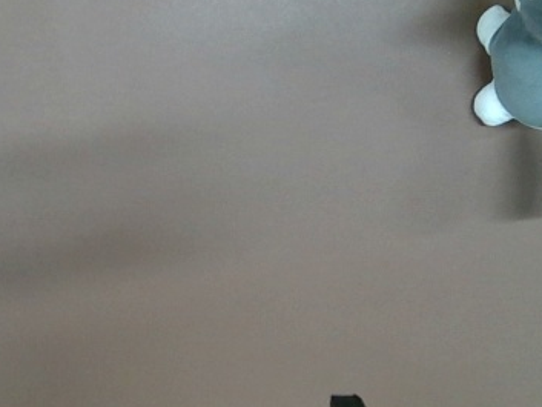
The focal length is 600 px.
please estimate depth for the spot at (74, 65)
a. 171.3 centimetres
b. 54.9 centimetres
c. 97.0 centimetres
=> b
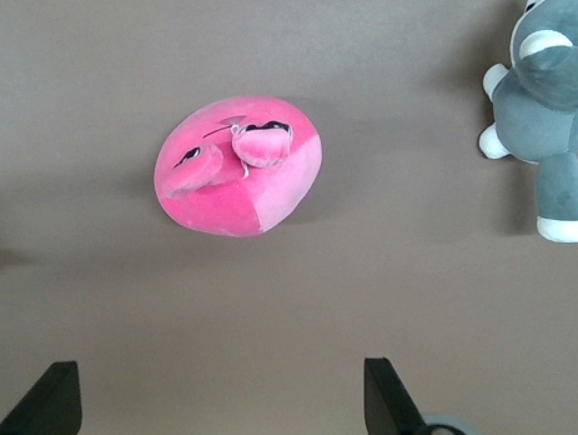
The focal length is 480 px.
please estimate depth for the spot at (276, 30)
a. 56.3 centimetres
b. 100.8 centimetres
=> a
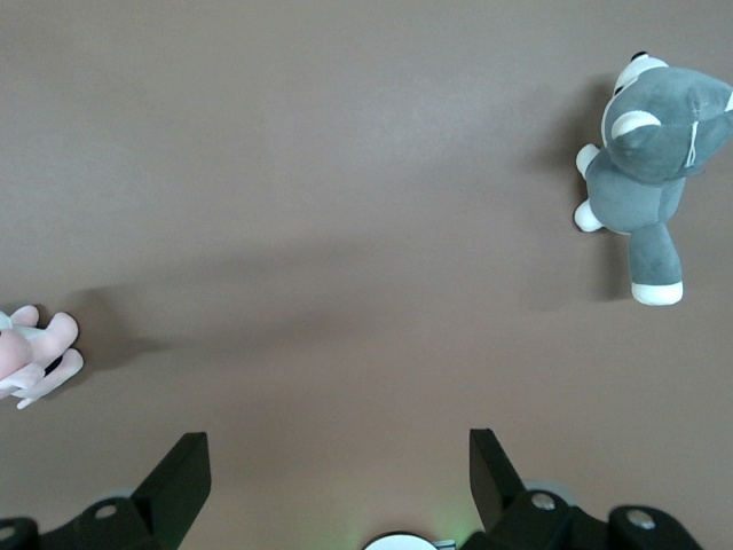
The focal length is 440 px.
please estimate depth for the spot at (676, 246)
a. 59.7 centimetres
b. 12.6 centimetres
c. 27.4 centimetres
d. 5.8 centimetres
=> a
